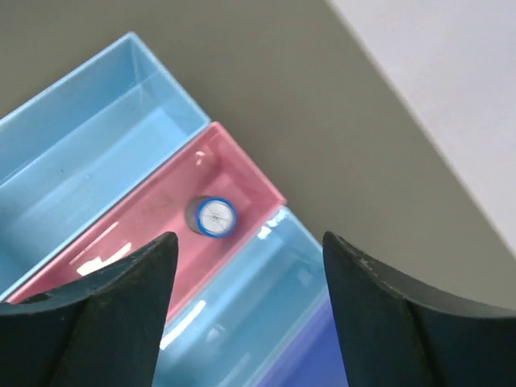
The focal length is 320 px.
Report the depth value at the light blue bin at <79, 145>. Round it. roughly 0.24 metres
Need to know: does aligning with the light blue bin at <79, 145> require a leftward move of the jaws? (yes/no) yes
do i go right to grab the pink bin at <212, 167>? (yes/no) no
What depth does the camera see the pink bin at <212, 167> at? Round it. roughly 0.28 metres
